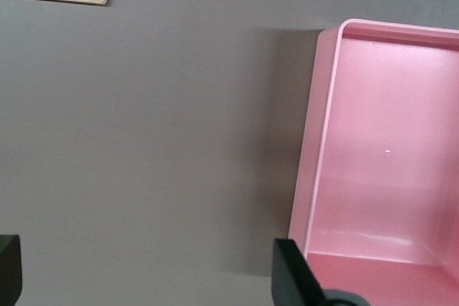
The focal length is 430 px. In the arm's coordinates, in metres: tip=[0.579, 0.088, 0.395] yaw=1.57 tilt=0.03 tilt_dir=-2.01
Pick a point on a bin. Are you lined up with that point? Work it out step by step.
Bin: at (317, 157)
Spot straight below the gripper: (177, 106)
Offset right in the image ≈ 0.156 m
Offset up in the image ≈ -0.046 m
Image right, in the arm's axes = (cos(yaw), sin(yaw)) = (cos(1.57), sin(1.57)) = (0.001, 1.000)
Image up, in the arm's axes = (-sin(yaw), cos(yaw)) = (-1.000, 0.001)
Move = offset right × image right + offset up × image up = 0.156 × (0.001, 1.000) + (-0.046) × (-1.000, 0.001) = (0.046, 0.156) m
New position = tip + move = (0.579, 0.088) + (0.046, 0.156) = (0.625, 0.244) m
Length of the move = √(0.046² + 0.156²) = 0.163 m
Lined up (within 0.02 m)? 0.163 ≥ 0.02, so no
